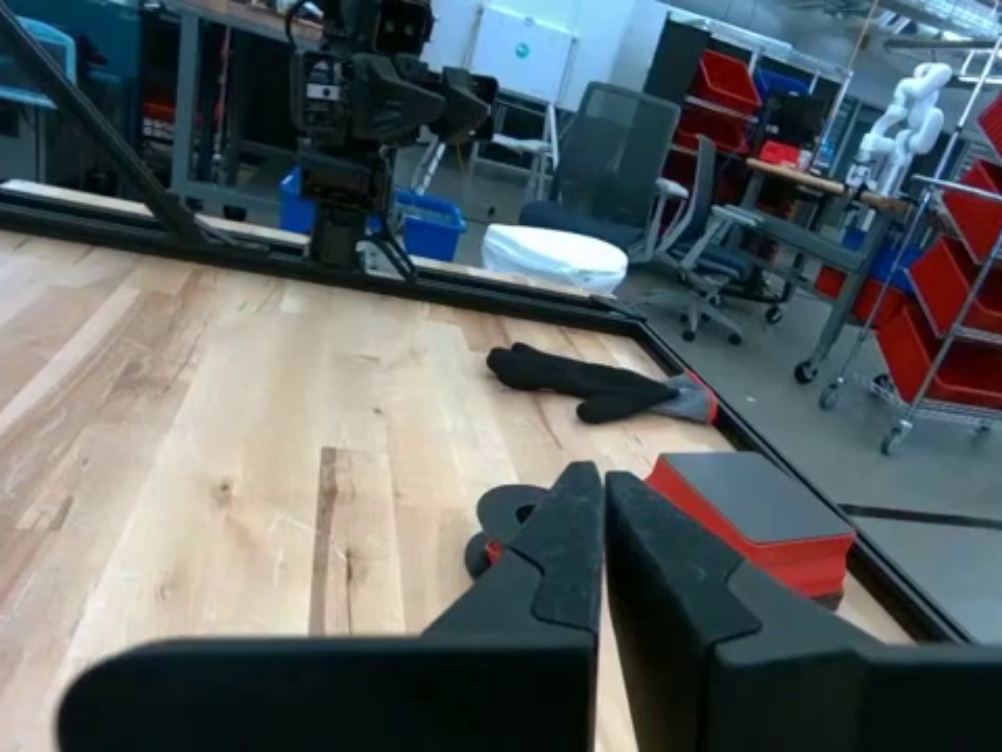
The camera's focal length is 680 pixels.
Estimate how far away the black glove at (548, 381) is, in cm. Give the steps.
Real size ≈ 15.1 cm
Opposite edges: (489, 366), (649, 407)
Apparent size = √((649 - 489)² + (407 - 366)²) = 165 px
Distance = focal length × real size / apparent size = 680 × 15.1 / 165 = 62.2 cm
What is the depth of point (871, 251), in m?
3.26
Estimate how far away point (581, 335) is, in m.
0.80
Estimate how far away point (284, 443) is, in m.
0.43
